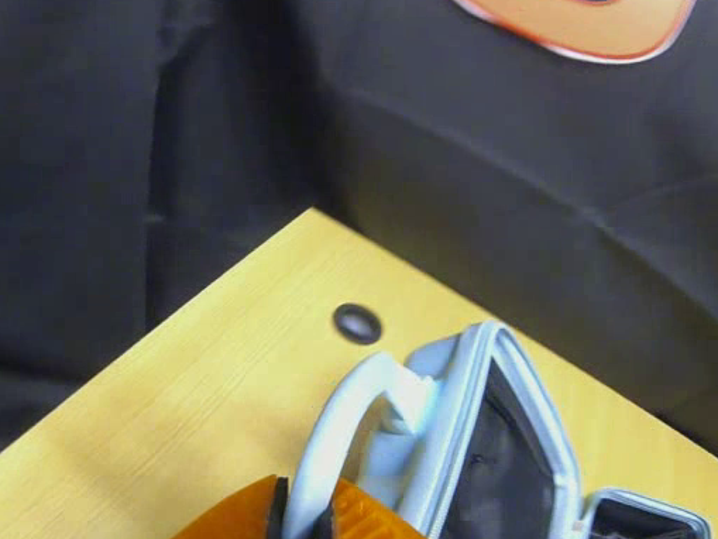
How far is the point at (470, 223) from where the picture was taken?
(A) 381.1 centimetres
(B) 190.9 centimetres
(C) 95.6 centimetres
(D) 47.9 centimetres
(D)
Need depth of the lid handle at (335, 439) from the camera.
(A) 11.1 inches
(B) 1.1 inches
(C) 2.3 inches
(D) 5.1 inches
(D)
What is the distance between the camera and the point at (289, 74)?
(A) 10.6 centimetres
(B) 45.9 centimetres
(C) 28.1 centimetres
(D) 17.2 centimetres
(B)
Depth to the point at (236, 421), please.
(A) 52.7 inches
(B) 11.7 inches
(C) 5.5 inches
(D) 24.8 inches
(B)
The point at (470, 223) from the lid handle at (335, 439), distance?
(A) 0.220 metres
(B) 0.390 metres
(B)
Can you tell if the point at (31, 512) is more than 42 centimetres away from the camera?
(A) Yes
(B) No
(B)
